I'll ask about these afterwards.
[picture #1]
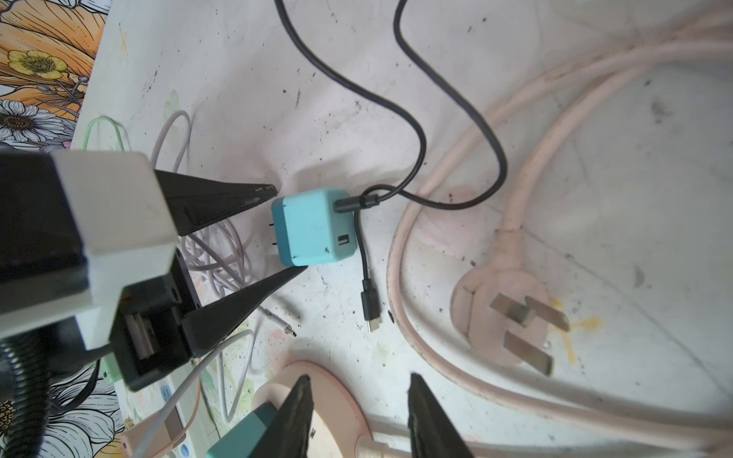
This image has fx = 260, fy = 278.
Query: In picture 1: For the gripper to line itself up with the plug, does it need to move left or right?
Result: Right.
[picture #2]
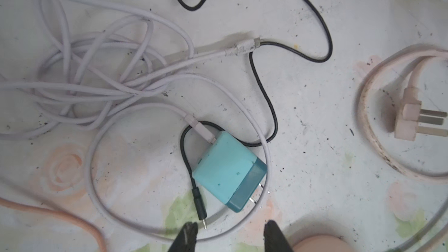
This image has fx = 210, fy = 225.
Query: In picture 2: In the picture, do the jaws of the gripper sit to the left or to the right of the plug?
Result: Left.
